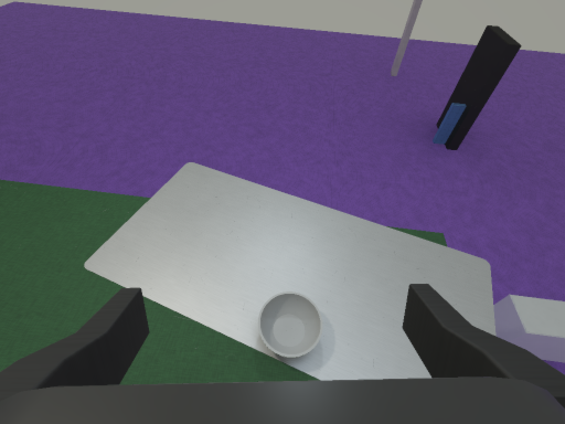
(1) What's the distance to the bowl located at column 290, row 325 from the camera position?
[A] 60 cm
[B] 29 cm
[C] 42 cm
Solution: [C]
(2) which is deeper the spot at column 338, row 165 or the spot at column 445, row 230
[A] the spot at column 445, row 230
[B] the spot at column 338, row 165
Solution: [B]
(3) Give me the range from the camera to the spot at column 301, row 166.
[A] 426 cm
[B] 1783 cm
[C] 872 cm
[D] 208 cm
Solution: [D]
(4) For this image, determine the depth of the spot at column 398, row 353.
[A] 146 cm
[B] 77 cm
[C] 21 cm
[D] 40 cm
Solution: [D]
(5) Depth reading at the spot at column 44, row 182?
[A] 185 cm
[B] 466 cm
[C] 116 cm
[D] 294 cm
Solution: [A]
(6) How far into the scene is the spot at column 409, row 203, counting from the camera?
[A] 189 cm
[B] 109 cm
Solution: [A]
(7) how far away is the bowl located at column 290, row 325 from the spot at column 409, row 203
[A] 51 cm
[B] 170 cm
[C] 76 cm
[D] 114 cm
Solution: [B]
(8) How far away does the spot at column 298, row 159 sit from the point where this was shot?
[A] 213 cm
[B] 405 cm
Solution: [A]
